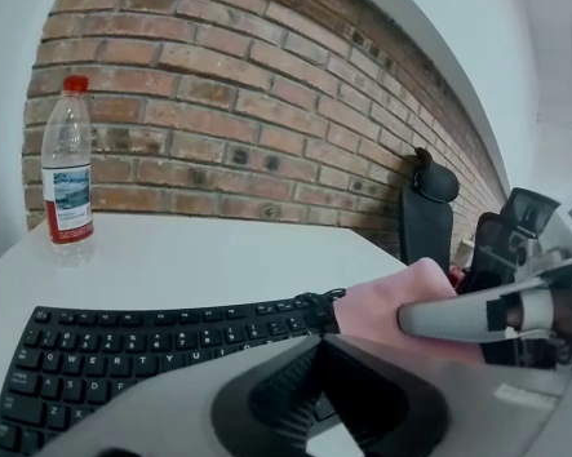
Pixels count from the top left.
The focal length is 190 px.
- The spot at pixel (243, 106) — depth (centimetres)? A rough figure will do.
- approximately 39 centimetres
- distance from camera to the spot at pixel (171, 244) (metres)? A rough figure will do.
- approximately 0.31 metres
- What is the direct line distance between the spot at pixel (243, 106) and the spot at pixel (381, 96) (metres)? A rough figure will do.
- approximately 0.42 metres
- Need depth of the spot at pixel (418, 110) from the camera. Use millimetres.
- approximately 569 millimetres
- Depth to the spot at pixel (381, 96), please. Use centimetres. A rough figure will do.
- approximately 50 centimetres
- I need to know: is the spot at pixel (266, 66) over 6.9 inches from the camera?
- yes
